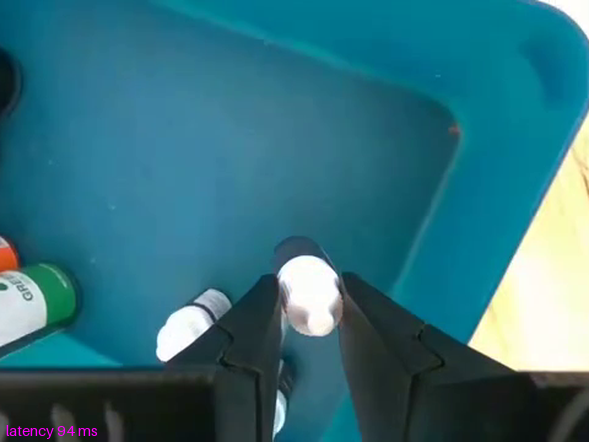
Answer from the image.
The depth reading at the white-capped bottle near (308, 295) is 9.4 cm.
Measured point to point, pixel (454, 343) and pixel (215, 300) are 11.5 cm apart.
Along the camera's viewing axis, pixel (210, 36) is 16.9 cm out.
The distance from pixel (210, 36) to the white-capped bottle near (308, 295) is 12.9 cm.
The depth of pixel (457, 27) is 11.5 cm.
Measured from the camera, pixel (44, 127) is 18.4 cm away.
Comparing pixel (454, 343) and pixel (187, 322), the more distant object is pixel (187, 322).
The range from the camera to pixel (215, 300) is 16.6 cm.
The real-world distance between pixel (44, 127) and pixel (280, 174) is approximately 11.8 cm.
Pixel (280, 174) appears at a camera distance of 16.9 cm.
